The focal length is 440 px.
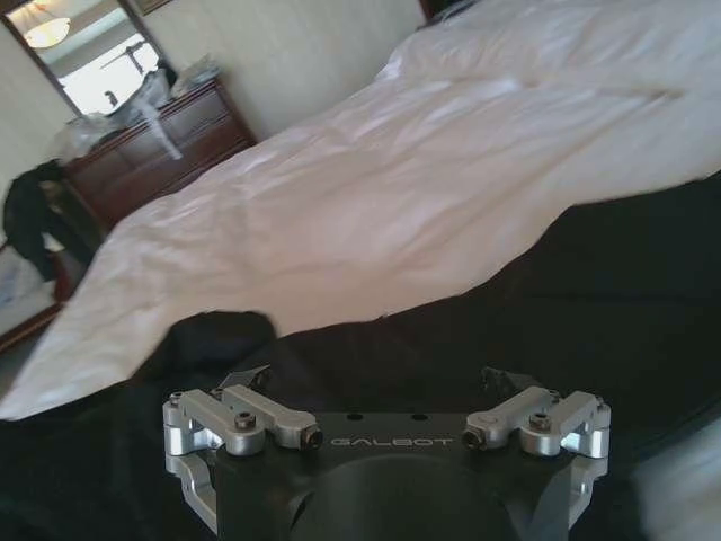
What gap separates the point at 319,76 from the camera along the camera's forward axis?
10.899 feet

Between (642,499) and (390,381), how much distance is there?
0.498 feet

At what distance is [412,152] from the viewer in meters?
0.711

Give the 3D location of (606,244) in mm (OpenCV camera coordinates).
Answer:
(186, -22, 326)

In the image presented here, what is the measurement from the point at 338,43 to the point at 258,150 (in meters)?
2.257

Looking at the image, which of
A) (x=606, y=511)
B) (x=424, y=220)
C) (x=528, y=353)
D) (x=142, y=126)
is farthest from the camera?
(x=142, y=126)

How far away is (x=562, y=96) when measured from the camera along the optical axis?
62.0 centimetres

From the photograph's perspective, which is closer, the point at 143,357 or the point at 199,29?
the point at 143,357

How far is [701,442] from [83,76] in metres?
3.599

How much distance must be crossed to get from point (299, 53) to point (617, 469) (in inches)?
137.98

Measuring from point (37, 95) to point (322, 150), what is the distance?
2.857 m

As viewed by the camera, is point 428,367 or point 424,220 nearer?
point 428,367

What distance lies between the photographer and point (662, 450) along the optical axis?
0.214 metres

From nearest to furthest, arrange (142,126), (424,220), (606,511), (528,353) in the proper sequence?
1. (606,511)
2. (528,353)
3. (424,220)
4. (142,126)

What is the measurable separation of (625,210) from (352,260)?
0.989 ft

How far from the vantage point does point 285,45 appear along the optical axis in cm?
318.2

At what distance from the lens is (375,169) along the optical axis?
75.0 centimetres

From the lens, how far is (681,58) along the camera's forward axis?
0.470 metres

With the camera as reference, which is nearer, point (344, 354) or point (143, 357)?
point (344, 354)

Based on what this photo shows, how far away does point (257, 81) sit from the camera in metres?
3.225

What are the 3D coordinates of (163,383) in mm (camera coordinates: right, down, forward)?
(-157, 90, 359)

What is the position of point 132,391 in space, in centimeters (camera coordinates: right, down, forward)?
(-17.9, 9.4, 35.0)

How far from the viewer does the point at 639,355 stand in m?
0.248
